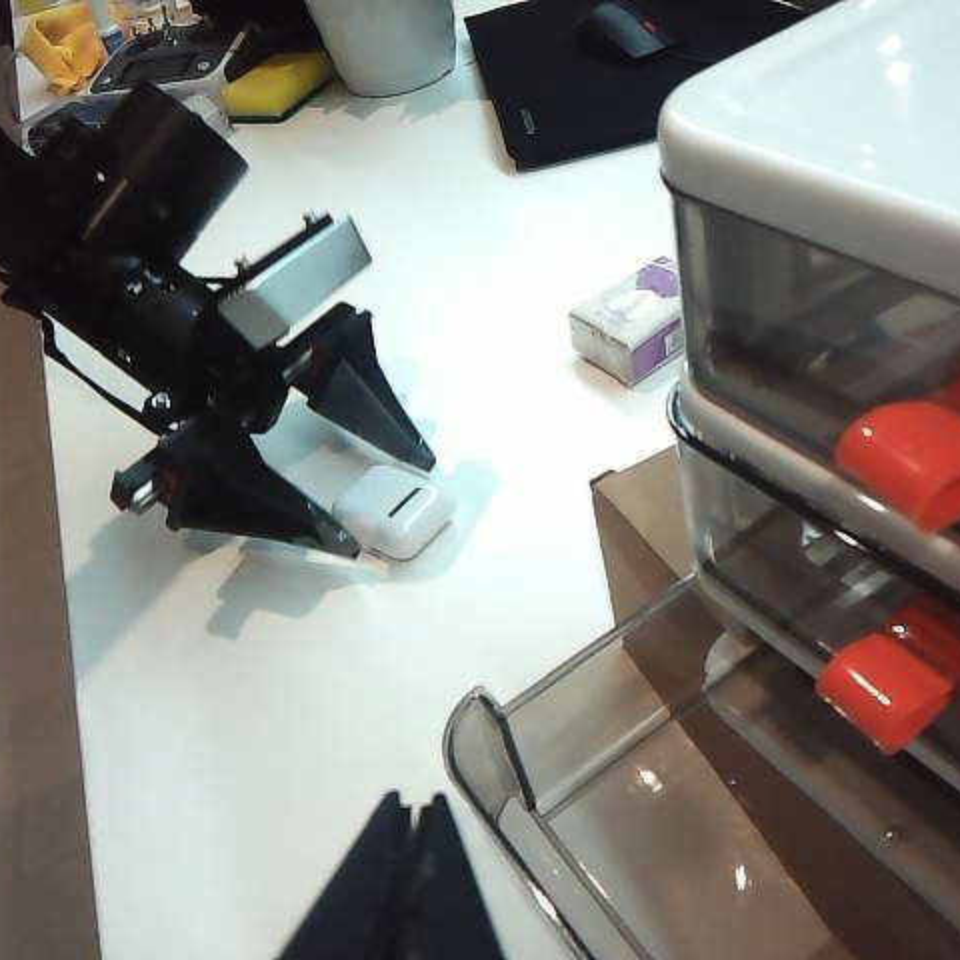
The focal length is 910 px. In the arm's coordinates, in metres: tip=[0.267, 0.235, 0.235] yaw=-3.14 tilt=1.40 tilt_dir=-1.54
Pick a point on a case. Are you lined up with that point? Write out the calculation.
Case: at (397, 513)
Spot straight below the gripper: below the image
Gap right in the image ≈ -0.076 m
Gap up in the image ≈ 0.264 m
Image right, in the arm's axes = (cos(yaw), sin(yaw)) = (cos(-3.14), sin(-3.14)) = (-1.000, -0.002)
Image up, in the arm's axes = (-sin(yaw), cos(yaw)) = (0.002, -1.000)
Move = gap right * image right + gap up * image up = -0.076 * (-1.000, -0.002) + 0.264 * (0.002, -1.000) = (0.077, -0.264) m
New position = tip + move = (0.267, 0.235) + (0.077, -0.264) = (0.344, -0.029) m
Distance to move = sqrt(0.077^2 + (-0.264)^2) = 0.275 m
Lined up (within 0.02 m)? 0.275 >= 0.02, so no
